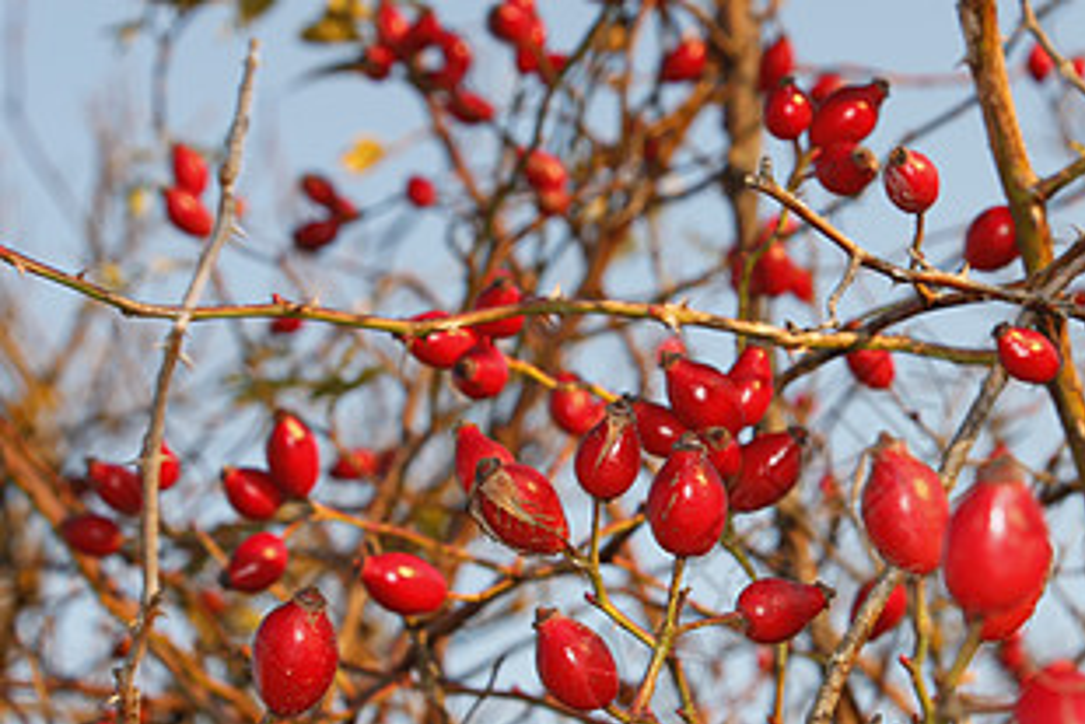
Question: For my depth test, please say which of the shiny red fruit near (995, 543) and the red berry with dark tip near (295, 655) is the farther object.
Answer: The red berry with dark tip.

Question: Need depth of pixel (481, 368) from the camera.
Answer: 454 mm.

Question: Tell me whether pixel (995, 484) is closer to the camera than pixel (292, 631). True or false?
Answer: True.

Question: What's the range from the camera to pixel (904, 522)?
Answer: 305 mm.

Question: how far is it the red berry with dark tip near (295, 655) to the shiny red fruit near (995, 543)
Answer: 123 mm.

Question: How far would I have to move to get from pixel (904, 522) to pixel (481, 368) in a straight line?
Answer: 170 mm.

